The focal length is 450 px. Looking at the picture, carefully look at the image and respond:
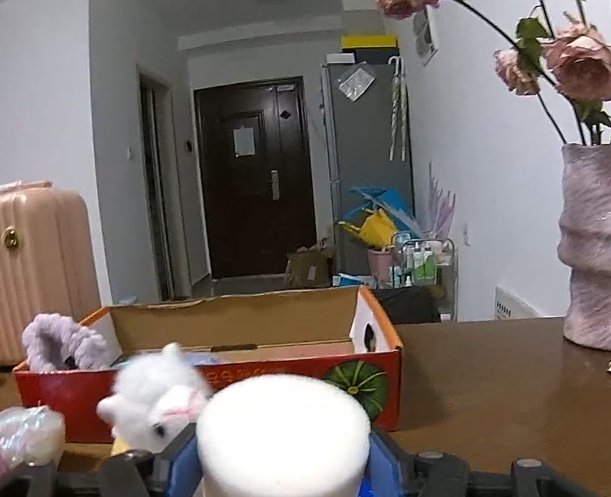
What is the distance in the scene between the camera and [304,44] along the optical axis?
446.3cm

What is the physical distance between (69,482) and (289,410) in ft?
0.209

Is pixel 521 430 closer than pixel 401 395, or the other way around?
pixel 521 430

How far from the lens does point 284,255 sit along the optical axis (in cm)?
483.9

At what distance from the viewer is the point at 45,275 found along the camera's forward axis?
1.610 feet

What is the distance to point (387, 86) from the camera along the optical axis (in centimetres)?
286.4

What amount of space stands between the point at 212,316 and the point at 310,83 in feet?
14.475

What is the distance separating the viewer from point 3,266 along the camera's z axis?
0.479 meters

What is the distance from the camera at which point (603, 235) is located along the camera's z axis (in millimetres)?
421

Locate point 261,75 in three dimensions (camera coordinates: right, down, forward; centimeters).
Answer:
(-43.8, -184.3, 454.7)

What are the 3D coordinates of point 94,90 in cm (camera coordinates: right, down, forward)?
(-131.1, -106.0, 256.6)

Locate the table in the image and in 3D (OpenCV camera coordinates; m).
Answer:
[558,424], at (0.209, 0.133, 0.308)

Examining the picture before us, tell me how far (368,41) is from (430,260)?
1863 mm

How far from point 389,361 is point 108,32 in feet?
10.649

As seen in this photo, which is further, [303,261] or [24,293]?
[303,261]

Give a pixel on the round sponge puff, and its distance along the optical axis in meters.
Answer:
[284,457], 0.106 meters

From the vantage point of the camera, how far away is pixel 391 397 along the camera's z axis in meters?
0.322

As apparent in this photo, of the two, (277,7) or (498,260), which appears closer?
(498,260)

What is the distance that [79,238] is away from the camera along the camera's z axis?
56.9 cm
